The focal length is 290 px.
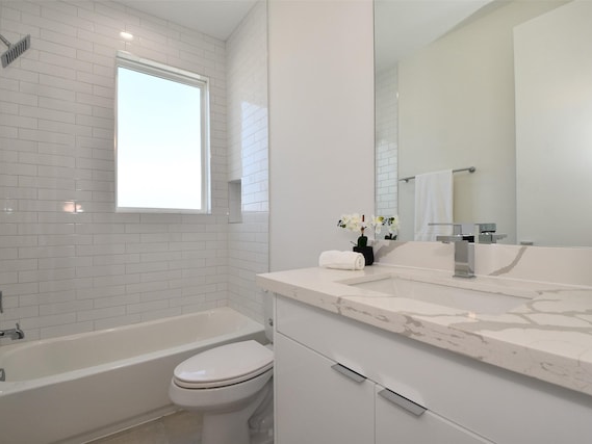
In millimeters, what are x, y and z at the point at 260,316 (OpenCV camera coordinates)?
(-276, 741, 2269)

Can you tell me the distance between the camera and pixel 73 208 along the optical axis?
2125 mm

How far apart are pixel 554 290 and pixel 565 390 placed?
52 cm

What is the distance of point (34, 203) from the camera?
2.00 m

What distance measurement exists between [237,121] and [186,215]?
96 centimetres

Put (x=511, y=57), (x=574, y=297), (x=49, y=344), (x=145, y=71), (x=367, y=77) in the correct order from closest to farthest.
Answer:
(x=574, y=297), (x=511, y=57), (x=367, y=77), (x=49, y=344), (x=145, y=71)

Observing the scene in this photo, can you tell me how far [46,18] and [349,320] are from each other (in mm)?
2827

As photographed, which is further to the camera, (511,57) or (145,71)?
(145,71)

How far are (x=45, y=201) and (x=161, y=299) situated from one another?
1.09 metres

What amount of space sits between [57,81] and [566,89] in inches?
113

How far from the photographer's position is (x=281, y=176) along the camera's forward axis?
2053 mm

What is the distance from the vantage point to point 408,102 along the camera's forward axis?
1.36 meters

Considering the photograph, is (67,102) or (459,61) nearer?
(459,61)

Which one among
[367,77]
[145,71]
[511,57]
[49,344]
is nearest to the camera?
[511,57]

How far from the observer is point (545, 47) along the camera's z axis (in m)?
0.95

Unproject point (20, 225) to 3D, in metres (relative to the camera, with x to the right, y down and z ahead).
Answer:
(-1.84, 0.02, 1.95)

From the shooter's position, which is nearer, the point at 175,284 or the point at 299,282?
the point at 299,282

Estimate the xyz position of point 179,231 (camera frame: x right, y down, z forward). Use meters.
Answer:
(-1.02, 0.08, 2.55)

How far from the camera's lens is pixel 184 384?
129 centimetres

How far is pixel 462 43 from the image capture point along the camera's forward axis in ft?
3.82

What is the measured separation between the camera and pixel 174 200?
252 cm

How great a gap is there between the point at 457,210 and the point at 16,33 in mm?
2904

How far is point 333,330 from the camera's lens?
81 cm
